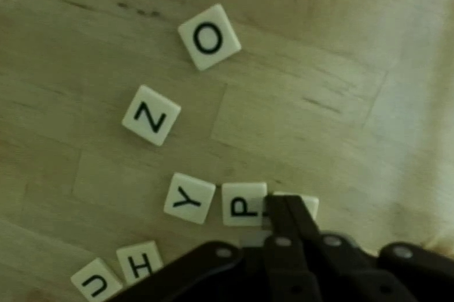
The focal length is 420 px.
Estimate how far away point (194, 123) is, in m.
0.176
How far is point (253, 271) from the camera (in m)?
0.122
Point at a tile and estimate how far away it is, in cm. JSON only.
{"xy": [207, 31], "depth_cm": 16.2}
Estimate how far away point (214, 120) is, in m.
0.174
